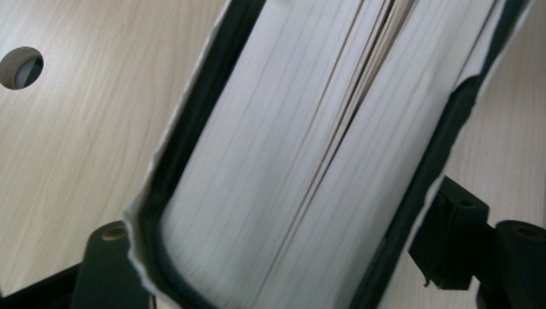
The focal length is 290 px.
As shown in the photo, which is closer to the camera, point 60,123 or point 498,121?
point 498,121

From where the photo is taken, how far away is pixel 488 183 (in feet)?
0.800

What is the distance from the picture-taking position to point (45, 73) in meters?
0.301

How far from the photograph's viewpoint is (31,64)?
1.023ft

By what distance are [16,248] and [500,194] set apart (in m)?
0.431

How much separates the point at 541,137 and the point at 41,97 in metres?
0.477

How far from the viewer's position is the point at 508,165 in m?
0.246

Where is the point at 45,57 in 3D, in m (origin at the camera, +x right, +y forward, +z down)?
(-0.242, 0.305, -0.103)

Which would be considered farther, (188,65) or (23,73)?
(23,73)

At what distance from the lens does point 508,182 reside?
0.243 meters

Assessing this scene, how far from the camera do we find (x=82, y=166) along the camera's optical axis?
0.274 m

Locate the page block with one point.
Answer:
(312, 155)

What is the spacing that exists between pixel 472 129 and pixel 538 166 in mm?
60

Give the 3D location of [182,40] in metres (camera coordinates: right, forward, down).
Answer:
(-0.094, 0.297, -0.118)

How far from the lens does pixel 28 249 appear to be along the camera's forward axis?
261 millimetres

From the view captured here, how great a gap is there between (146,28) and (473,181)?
0.349m

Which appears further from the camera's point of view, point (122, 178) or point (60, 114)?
point (60, 114)

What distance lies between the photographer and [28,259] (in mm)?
259
